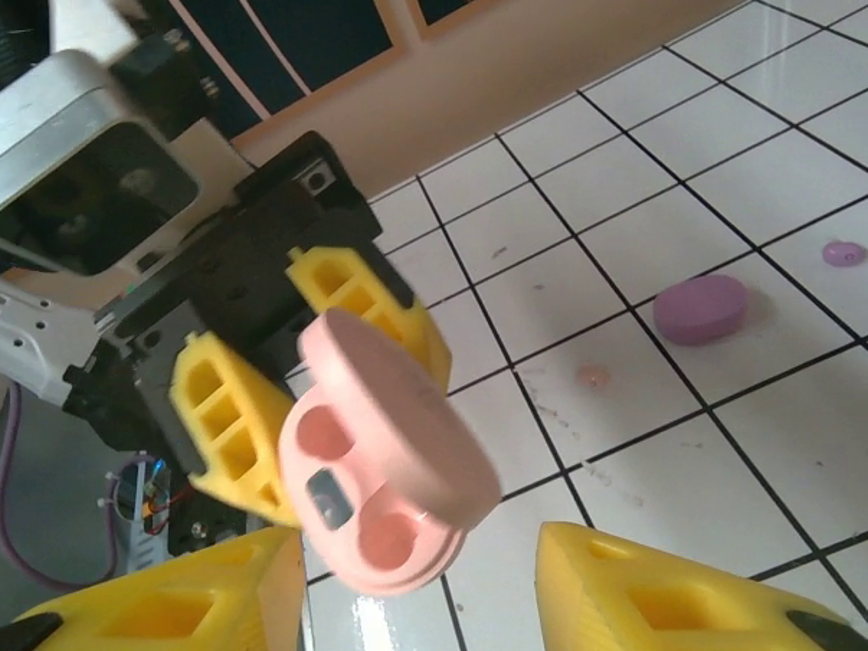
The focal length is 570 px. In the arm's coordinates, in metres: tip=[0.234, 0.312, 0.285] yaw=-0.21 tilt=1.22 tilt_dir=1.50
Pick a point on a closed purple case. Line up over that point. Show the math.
Closed purple case: at (703, 308)
Spot straight below the gripper: below the image
Error right in the image ~ 0.119 m
Error up in the image ~ 0.235 m
Image right, in the arm's axes = (cos(yaw), sin(yaw)) = (cos(-0.21), sin(-0.21)) = (0.978, -0.208)
Image up, in the arm's axes = (-sin(yaw), cos(yaw)) = (0.208, 0.978)
Move = error right * image right + error up * image up = 0.119 * (0.978, -0.208) + 0.235 * (0.208, 0.978) = (0.165, 0.205) m
Goal = tip + move = (0.234, 0.312) + (0.165, 0.205) = (0.399, 0.517) m
Length of the move = sqrt(0.165**2 + 0.205**2) = 0.263 m
Lined up to begin with (within 0.02 m)? 0.263 >= 0.02, so no
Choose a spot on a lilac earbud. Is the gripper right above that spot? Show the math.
Lilac earbud: at (842, 254)
Spot straight below the gripper: below the image
Error right in the image ~ 0.215 m
Error up in the image ~ 0.259 m
Image right, in the arm's axes = (cos(yaw), sin(yaw)) = (cos(-0.21), sin(-0.21)) = (0.978, -0.208)
Image up, in the arm's axes = (-sin(yaw), cos(yaw)) = (0.208, 0.978)
Move = error right * image right + error up * image up = 0.215 * (0.978, -0.208) + 0.259 * (0.208, 0.978) = (0.264, 0.209) m
Goal = tip + move = (0.234, 0.312) + (0.264, 0.209) = (0.498, 0.521) m
Length of the move = sqrt(0.264**2 + 0.209**2) = 0.337 m
Lined up (within 0.02 m)? 0.337 >= 0.02, so no
